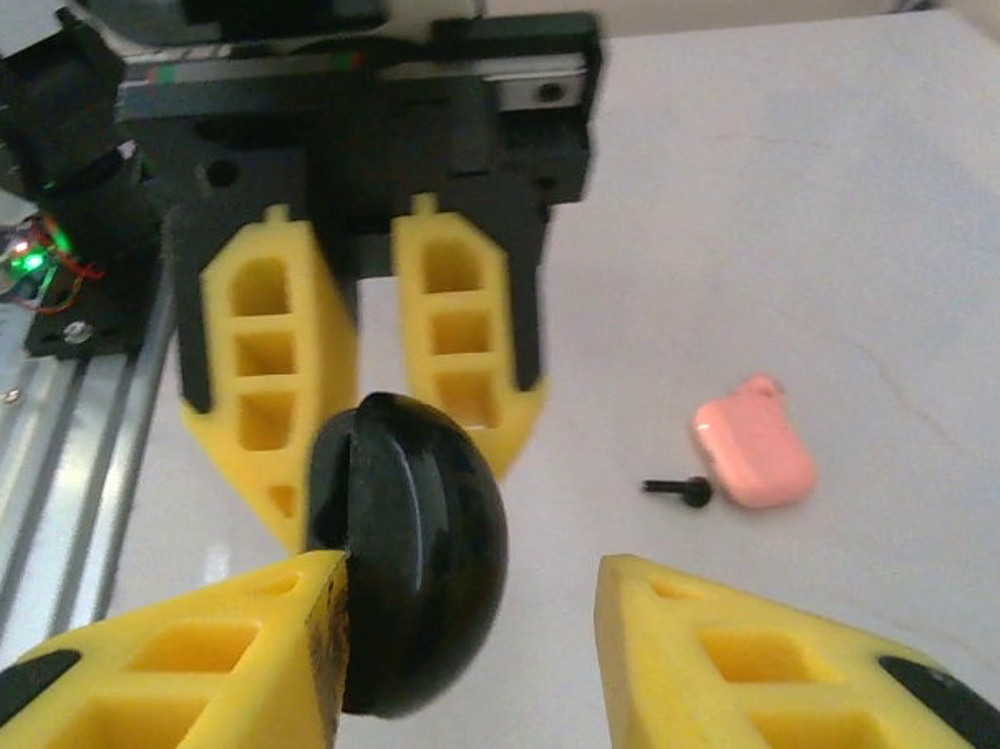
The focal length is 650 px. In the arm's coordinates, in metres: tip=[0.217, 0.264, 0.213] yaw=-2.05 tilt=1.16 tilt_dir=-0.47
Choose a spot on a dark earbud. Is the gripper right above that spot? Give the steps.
Dark earbud: at (679, 489)
Where the gripper would land: (475, 584)
Gap right in the picture ≈ 0.096 m
Gap up in the picture ≈ 0.116 m
Picture right, in the arm's axes = (cos(yaw), sin(yaw)) = (cos(-2.05), sin(-2.05)) = (-0.461, -0.887)
Picture up, in the arm's axes = (-sin(yaw), cos(yaw)) = (0.887, -0.461)
Move = gap right * picture right + gap up * picture up = 0.096 * (-0.461, -0.887) + 0.116 * (0.887, -0.461) = (0.059, -0.139) m
Target = tip + move = (0.217, 0.264) + (0.059, -0.139) = (0.276, 0.125) m
Length of the move = sqrt(0.059^2 + (-0.139)^2) = 0.151 m
Lined up (within 0.02 m)? 0.151 >= 0.02, so no
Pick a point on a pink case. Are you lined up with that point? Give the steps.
Pink case: at (752, 454)
Where the gripper would land: (475, 584)
Gap right in the picture ≈ 0.130 m
Gap up in the picture ≈ 0.129 m
Picture right, in the arm's axes = (cos(yaw), sin(yaw)) = (cos(-2.05), sin(-2.05)) = (-0.461, -0.887)
Picture up, in the arm's axes = (-sin(yaw), cos(yaw)) = (0.887, -0.461)
Move = gap right * picture right + gap up * picture up = 0.130 * (-0.461, -0.887) + 0.129 * (0.887, -0.461) = (0.054, -0.175) m
Target = tip + move = (0.217, 0.264) + (0.054, -0.175) = (0.271, 0.089) m
Length of the move = sqrt(0.054^2 + (-0.175)^2) = 0.183 m
Lined up (within 0.02 m)? 0.183 >= 0.02, so no
